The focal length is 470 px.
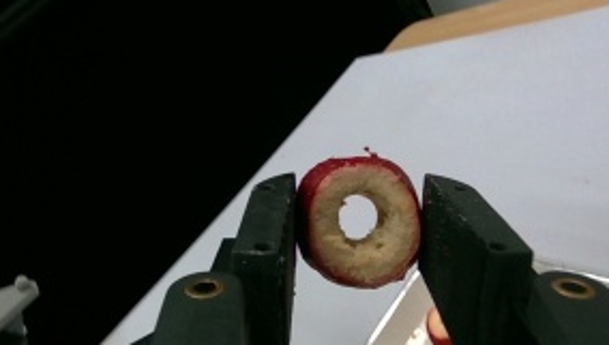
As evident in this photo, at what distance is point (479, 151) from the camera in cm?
32.8

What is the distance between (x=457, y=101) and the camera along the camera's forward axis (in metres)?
0.39

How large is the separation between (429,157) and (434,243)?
0.28 m

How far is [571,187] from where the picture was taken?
252mm

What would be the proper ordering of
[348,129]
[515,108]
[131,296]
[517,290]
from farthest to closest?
[131,296] → [348,129] → [515,108] → [517,290]

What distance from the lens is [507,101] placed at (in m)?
0.35

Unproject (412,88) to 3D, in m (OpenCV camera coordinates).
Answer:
(0.110, -0.084, 0.469)

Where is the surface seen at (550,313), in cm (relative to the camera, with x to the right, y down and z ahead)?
(3.3, 1.9, 6.1)

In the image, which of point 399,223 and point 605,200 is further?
point 605,200

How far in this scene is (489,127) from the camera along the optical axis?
33.8 cm

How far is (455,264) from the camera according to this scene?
7.8 centimetres

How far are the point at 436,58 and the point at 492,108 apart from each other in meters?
0.14

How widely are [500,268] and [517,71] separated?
0.34 metres

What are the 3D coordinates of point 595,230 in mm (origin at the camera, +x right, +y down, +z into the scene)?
(144, 29, 224)

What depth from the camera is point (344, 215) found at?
14.90 inches

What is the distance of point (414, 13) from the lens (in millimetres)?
1582

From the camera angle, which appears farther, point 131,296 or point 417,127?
point 131,296

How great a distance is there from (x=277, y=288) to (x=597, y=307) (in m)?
0.04

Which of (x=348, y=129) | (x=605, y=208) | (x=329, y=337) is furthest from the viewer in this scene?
(x=348, y=129)

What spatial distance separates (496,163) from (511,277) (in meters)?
0.26

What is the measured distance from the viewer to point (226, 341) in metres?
0.06

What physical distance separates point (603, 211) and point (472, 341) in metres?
0.20
